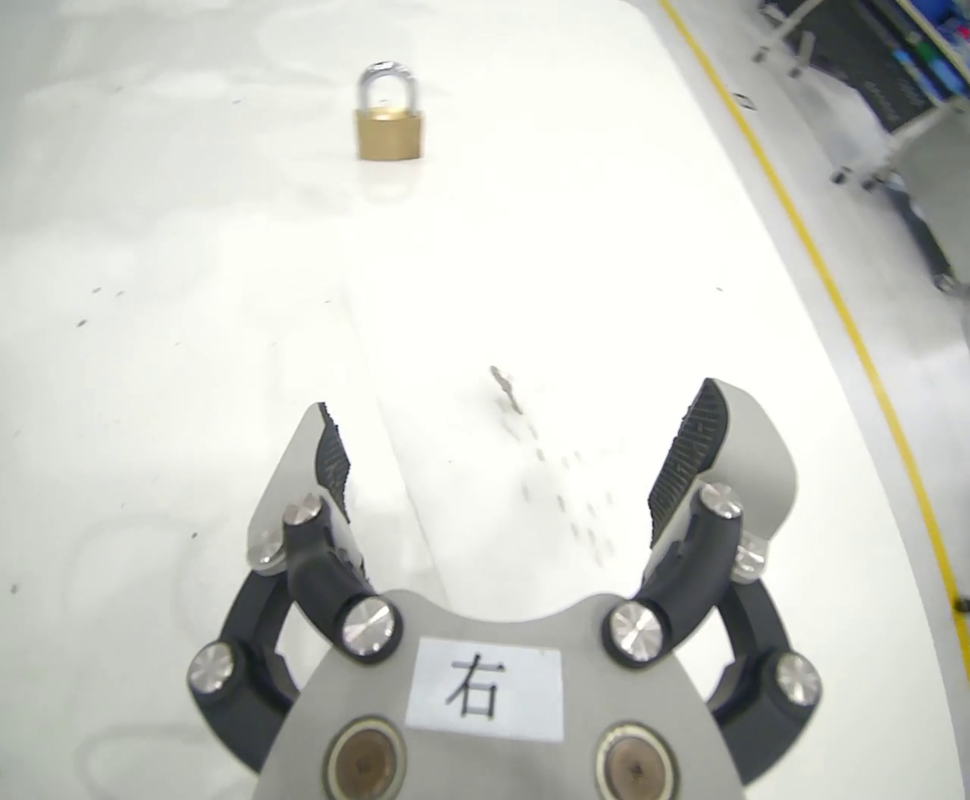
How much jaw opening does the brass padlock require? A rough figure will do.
Approximately 42 mm.
